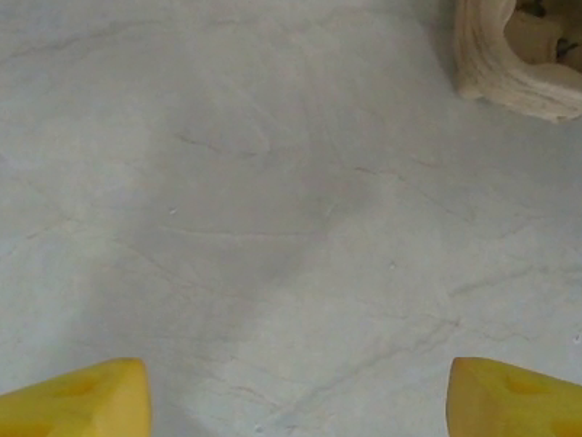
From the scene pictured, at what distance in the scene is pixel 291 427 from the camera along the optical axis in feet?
1.063

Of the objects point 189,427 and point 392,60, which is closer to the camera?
point 189,427

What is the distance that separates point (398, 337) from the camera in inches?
13.75

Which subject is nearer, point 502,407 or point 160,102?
point 502,407

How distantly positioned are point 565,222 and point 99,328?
1.020 feet

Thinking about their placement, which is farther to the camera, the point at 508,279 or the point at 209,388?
the point at 508,279

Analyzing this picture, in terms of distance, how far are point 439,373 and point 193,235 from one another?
0.169m

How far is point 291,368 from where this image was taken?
330 millimetres

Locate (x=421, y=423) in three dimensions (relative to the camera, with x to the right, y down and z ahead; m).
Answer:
(0.077, 0.119, 0.343)

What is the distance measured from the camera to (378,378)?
34.1 cm

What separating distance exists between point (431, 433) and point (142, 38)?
0.294 m

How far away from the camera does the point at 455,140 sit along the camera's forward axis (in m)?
0.387

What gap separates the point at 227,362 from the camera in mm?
322

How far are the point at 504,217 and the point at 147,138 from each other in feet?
0.783

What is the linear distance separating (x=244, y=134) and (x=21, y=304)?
6.15 inches

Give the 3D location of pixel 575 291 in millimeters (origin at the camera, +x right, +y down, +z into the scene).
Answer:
(192, 49, 387)

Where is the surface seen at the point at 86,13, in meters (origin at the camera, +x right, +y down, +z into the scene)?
(-0.125, -0.125, 0.340)

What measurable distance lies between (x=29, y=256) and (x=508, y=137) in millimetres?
317

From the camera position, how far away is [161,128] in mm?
338

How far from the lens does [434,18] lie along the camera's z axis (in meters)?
0.403

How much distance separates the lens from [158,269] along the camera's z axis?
0.322 meters

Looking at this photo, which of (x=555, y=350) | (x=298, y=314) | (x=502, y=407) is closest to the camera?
(x=502, y=407)

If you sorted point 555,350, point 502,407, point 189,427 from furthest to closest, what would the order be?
1. point 555,350
2. point 189,427
3. point 502,407
